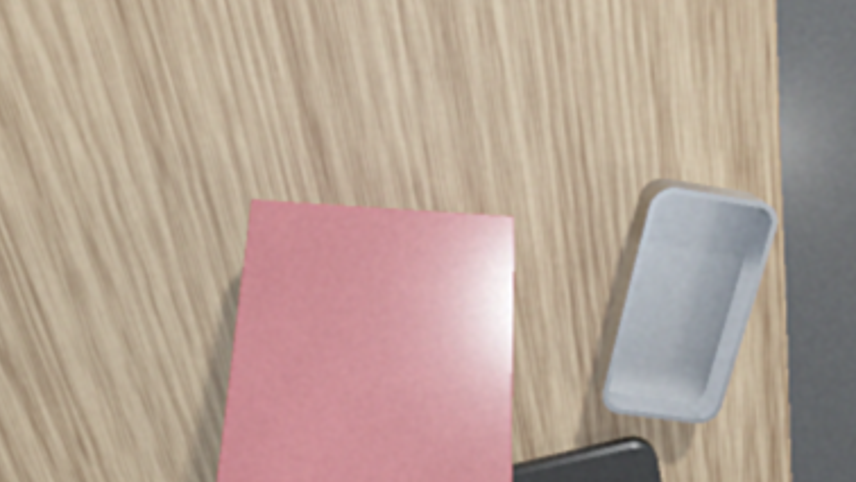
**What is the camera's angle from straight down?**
Around 17°

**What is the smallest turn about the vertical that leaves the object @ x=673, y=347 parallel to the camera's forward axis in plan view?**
Around 11°

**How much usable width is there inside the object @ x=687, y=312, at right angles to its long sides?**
Around 4cm

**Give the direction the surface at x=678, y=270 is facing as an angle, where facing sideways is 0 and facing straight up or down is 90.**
Around 90°

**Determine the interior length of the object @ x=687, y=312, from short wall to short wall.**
Around 8cm

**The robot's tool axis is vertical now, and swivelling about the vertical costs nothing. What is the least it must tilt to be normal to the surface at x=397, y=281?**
Around 40°

